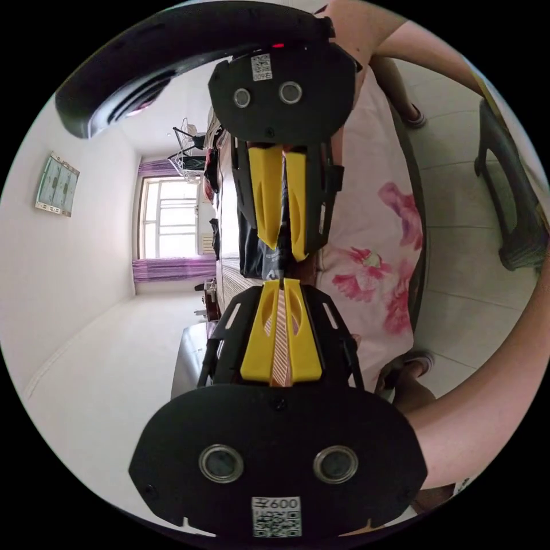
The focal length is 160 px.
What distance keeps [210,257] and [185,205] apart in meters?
1.54

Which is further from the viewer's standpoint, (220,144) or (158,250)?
(158,250)

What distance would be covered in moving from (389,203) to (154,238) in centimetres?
461.4

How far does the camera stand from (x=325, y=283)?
0.25 m

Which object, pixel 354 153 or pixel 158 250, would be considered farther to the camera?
pixel 158 250

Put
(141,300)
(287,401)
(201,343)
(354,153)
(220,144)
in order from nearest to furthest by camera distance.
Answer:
(287,401) → (354,153) → (220,144) → (201,343) → (141,300)

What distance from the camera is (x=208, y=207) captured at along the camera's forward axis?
360.1 centimetres

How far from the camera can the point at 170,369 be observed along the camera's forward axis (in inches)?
52.08

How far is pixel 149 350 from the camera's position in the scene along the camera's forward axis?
153.7cm

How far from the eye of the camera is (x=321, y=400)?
4.6cm

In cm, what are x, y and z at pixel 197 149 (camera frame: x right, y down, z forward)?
(-151.4, -243.4, 224.0)

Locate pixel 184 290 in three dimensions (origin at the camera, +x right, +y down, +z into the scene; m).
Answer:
(-2.286, 0.280, 3.568)

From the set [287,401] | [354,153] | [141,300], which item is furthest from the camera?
[141,300]

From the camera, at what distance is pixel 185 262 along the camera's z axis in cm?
349.1

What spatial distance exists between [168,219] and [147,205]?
76.6 centimetres

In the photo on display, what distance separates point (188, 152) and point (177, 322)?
3.06m

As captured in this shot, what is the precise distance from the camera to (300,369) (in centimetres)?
6.4

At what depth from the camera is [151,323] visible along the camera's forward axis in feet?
6.91

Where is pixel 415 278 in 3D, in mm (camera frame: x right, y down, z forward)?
(290, -1, 266)

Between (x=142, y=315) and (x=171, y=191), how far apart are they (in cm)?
307.9

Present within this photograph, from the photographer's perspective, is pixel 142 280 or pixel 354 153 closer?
pixel 354 153

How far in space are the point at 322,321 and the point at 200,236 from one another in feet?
13.84

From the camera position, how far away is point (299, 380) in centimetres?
6.1
